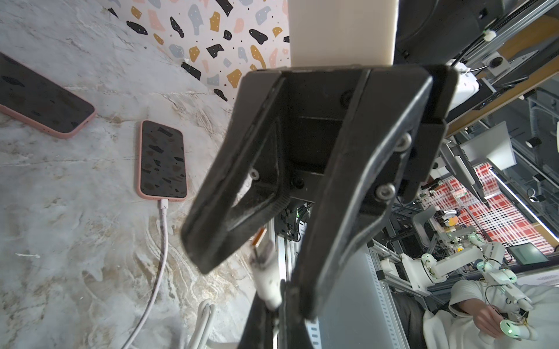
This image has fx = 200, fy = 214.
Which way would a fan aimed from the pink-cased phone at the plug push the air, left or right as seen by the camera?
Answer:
right
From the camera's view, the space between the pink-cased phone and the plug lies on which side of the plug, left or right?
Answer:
left
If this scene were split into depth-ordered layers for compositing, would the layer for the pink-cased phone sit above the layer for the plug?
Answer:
no
